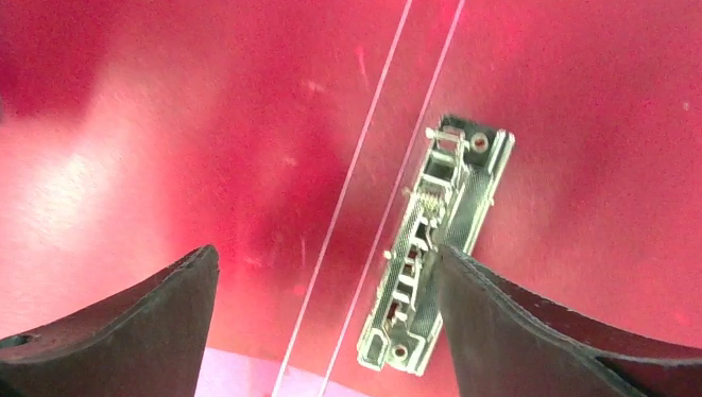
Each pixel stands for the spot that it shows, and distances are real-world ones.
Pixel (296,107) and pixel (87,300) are twelve centimetres apart.
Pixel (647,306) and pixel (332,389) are thirteen centimetres apart.
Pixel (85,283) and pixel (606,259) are twenty-one centimetres apart.
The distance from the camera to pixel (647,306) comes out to eighteen centimetres.
